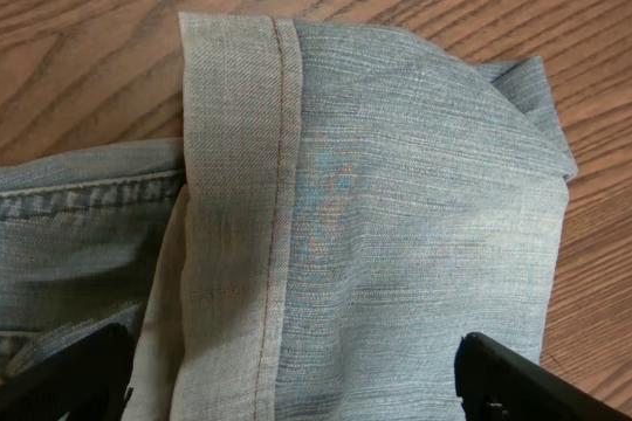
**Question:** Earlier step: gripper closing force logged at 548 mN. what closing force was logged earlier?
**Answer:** The logged closing force was 548 mN.

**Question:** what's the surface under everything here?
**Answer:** It's a brown surface with a visible wood grain.

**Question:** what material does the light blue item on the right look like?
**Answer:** It looks like faded denim fabric.

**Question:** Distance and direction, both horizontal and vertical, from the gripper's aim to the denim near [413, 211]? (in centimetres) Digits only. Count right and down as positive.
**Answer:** [+4.4, -1.1]

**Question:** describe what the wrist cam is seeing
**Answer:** Folded, faded blue garments with stitched seams lie on a brown wood-grain surface, with dark gripper fingers at the lower corners.

